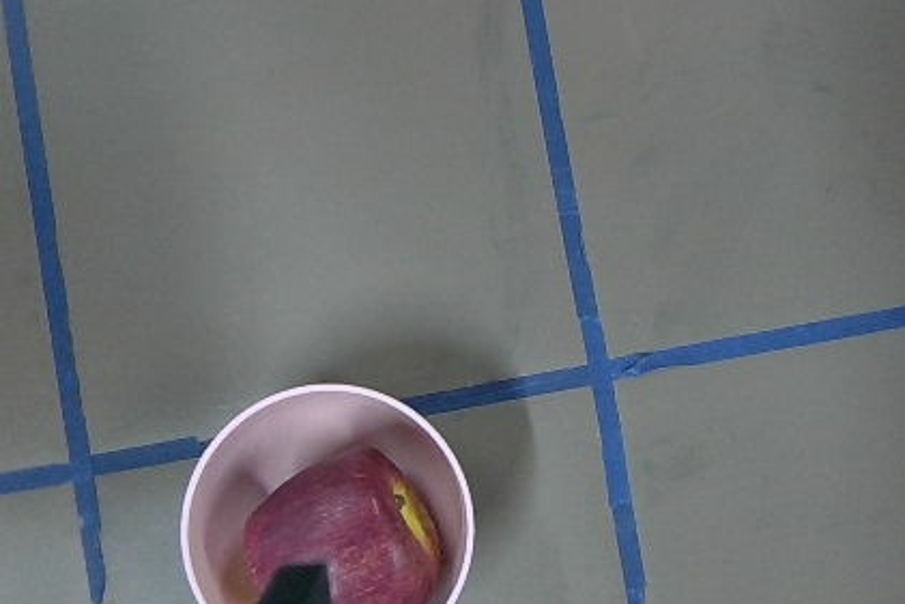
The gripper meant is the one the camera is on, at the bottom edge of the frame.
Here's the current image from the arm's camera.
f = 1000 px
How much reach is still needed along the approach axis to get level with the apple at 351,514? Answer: 23.6 cm more.
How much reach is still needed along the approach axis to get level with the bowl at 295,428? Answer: 27.9 cm more.
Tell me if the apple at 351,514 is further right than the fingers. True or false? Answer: False.
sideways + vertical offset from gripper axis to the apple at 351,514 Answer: It's 9.7 cm left and 8.6 cm down in the gripper's frame.
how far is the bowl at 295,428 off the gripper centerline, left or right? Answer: Roughly 13.0 cm left for the bowl at 295,428.
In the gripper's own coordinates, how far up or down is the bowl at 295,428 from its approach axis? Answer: In the gripper's own frame, the vertical correction needed to align with the bowl at 295,428 is 6.4 cm down.
